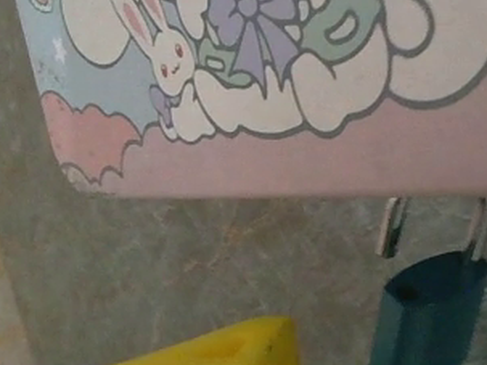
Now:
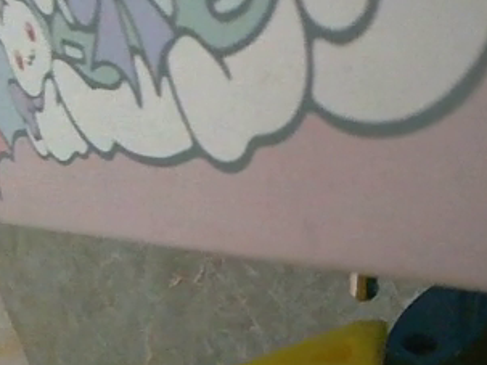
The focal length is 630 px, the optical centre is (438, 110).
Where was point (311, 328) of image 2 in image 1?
[312, 307]
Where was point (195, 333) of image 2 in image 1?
[203, 315]
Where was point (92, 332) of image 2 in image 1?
[101, 316]
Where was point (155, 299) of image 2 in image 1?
[168, 284]
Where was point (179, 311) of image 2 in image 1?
[190, 294]
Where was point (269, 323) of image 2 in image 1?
[274, 303]
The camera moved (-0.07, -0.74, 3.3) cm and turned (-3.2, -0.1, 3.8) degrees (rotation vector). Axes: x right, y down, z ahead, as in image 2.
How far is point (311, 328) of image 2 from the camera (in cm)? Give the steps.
Same point in image 1: (312, 307)
Lens distortion: small
Corrected for the turn = (312, 307) rotated by (3.2, 0.1, -3.8) degrees = (327, 277)
Disparity in y = 277 - 328 = -51 px
Pixels from centre = 277 - 110 = 167 px
Depth = (focal length * move down - pixels from centre * move ahead) / disparity = (630 * (-0.74) - 167 * 3.3) / (-51) = (-466.2 - 551.1) / (-51) = -1017.3 / (-51) = 19.9 cm
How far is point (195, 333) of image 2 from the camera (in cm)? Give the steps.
Same point in image 1: (203, 315)
Lens distortion: small
Corrected for the turn = (203, 315) rotated by (3.2, 0.1, -3.8) degrees = (221, 291)
Disparity in y = 291 - 333 = -42 px
Pixels from centre = 291 - 110 = 181 px
Depth = (focal length * move down - pixels from centre * move ahead) / disparity = (630 * (-0.74) - 181 * 3.3) / (-42) = (-466.2 - 597.3) / (-42) = -1063.5 / (-42) = 25.3 cm
